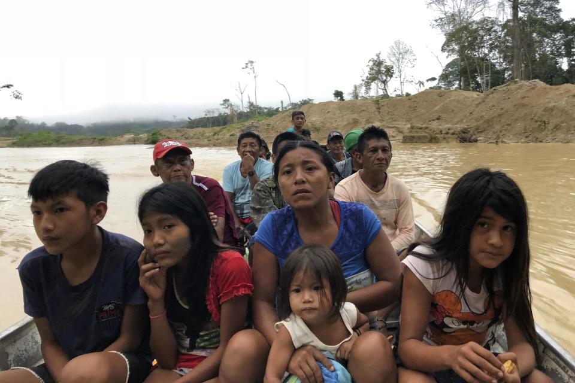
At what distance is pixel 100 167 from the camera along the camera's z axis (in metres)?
1.90

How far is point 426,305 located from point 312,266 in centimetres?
51

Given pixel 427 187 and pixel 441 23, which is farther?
pixel 441 23

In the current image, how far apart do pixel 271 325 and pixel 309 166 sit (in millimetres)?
764

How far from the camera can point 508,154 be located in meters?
13.6

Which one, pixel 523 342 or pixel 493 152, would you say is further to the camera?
pixel 493 152

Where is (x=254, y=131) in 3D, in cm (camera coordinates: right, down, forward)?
(-38, -68, 431)

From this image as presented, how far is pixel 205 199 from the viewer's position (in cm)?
313

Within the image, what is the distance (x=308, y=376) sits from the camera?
4.70ft

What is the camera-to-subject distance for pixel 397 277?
6.15 feet

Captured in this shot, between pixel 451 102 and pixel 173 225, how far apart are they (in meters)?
27.8

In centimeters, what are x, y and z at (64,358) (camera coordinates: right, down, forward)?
(-102, 76, 173)

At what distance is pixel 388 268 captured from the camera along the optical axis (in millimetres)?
1868

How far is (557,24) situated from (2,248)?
3518 centimetres

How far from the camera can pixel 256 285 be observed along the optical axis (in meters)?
1.81

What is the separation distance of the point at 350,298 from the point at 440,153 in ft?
49.3

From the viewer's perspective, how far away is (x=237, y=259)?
1.73 metres

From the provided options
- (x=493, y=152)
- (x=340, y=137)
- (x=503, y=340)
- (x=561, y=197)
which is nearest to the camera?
(x=503, y=340)

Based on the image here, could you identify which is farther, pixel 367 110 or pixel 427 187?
pixel 367 110

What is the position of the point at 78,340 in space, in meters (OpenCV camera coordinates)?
(-0.96, 0.68, 1.73)

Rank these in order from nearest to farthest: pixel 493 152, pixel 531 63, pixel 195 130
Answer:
pixel 493 152, pixel 531 63, pixel 195 130

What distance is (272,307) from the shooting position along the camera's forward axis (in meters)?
1.80

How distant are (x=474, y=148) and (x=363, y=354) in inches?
662
